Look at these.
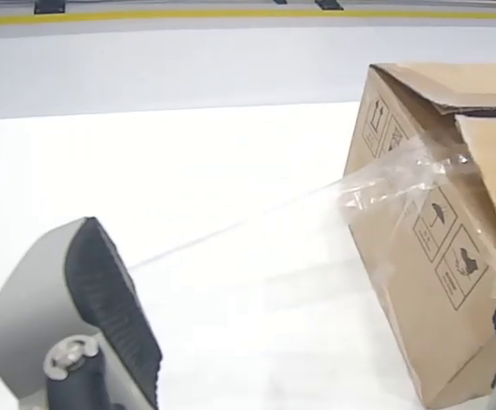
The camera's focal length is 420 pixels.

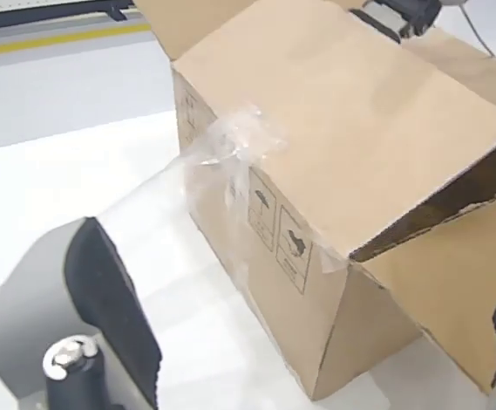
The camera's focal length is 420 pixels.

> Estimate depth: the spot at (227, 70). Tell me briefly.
About 30.8 cm from the camera.
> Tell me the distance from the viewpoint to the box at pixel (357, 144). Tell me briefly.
The camera is 23.1 cm from the box at pixel (357, 144).
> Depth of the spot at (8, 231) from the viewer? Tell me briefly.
Around 43.2 cm.
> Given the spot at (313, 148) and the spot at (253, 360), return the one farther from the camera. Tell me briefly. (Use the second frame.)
It would be the spot at (253, 360).
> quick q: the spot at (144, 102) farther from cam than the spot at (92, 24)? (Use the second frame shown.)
no
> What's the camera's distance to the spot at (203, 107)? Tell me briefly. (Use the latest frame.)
Estimated at 30.2 cm.
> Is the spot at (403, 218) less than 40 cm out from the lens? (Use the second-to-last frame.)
yes
